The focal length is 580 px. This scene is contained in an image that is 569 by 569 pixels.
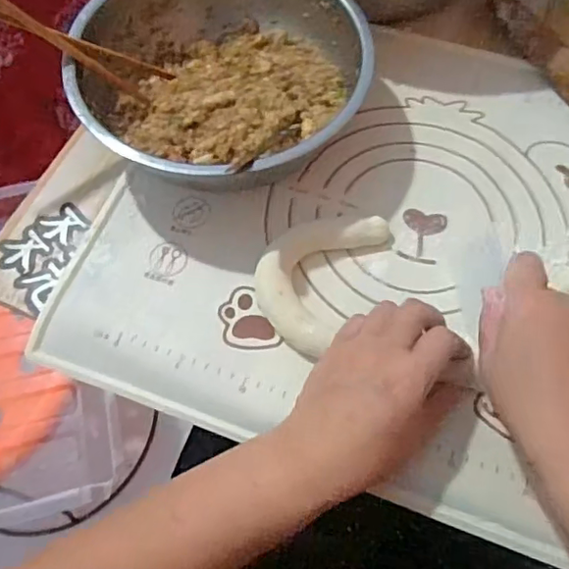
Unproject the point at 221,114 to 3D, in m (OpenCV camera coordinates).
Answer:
(-0.051, -0.136, 0.455)

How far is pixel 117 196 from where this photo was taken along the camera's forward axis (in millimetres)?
471

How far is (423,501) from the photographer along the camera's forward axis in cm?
38.1

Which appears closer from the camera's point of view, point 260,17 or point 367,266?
point 367,266

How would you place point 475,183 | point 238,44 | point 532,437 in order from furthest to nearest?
1. point 238,44
2. point 475,183
3. point 532,437

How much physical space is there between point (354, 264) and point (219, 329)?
4.44 inches

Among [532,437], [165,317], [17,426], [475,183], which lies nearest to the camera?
[532,437]

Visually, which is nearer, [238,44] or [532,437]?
[532,437]

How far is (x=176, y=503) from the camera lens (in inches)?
12.87

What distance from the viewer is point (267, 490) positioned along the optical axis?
1.072 ft

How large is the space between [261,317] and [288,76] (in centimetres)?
21.7

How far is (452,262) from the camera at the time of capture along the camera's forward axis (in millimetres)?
445

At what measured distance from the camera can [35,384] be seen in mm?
645

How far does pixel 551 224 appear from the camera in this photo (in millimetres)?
458

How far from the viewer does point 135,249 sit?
0.448 m

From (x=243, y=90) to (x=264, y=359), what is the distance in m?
0.220

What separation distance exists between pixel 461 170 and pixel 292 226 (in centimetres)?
15.0

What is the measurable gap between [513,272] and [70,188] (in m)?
0.349

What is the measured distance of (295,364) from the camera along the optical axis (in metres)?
0.411

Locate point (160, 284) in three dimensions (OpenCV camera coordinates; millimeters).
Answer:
(-93, -1, 439)

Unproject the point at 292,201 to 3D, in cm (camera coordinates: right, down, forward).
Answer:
(0.7, -6.7, 46.6)

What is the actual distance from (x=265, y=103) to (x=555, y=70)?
25.6 centimetres
